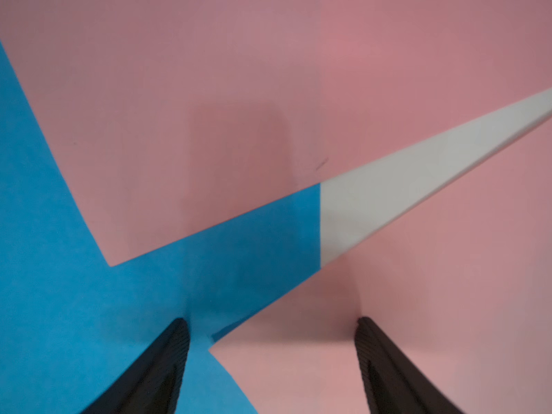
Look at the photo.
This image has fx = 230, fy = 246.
Along the gripper's pointing direction, the pink sheet at 203,107 lies ahead of the fingertips by 2.9 centimeters.
Seen from the wrist camera, the pink sheet at 203,107 is offset from the fingertips by 2.7 centimeters left.
In the wrist camera image, the vertical offset of the pink sheet at 203,107 from the gripper's pointing line is 7.8 centimeters up.
